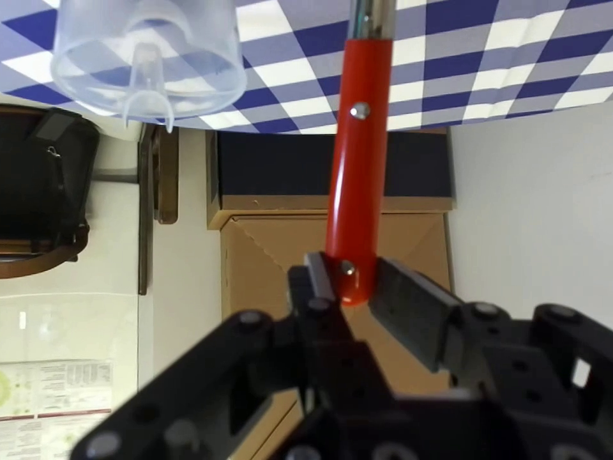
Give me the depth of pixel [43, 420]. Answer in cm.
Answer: 130.4 cm
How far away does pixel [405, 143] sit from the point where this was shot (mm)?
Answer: 1150 mm
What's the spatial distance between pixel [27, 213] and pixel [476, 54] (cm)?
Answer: 99.8 cm
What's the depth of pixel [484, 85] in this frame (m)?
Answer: 0.456 m
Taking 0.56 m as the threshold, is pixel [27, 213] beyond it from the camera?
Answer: Yes
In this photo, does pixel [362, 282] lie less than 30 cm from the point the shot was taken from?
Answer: Yes
